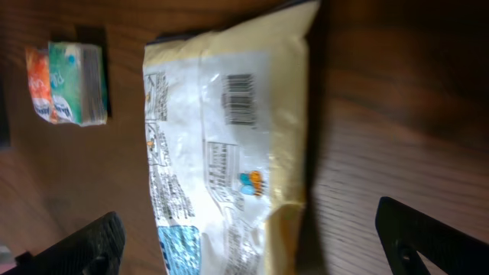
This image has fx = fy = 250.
(1) Would an on-camera flash light the barcode @ <238, 95> less strongly than the green packet @ <77, 77>?
A) yes
B) no
Solution: B)
(2) Would you agree or disagree that, from the camera's view, the green packet @ <77, 77> is not on the gripper's right?
A) agree
B) disagree
Solution: A)
(3) If the green packet @ <77, 77> drifted to the right in the image, would it gain clearance from the barcode @ <238, 95>?
A) no
B) yes
Solution: A)
(4) Of the orange packet @ <36, 56> and the barcode @ <238, 95>, is the orange packet @ <36, 56> the one that isn't nearer the camera?
A) no
B) yes
Solution: B)
(5) Suppose the orange packet @ <36, 56> gets towed away from the barcode @ <238, 95>. Which side of the orange packet @ <36, 56> is at the front, left or right?
A) right
B) left
Solution: B)
(6) To slide the orange packet @ <36, 56> to the nearest side edge of the photo, which way should it move, right or left?
A) left
B) right
Solution: A)
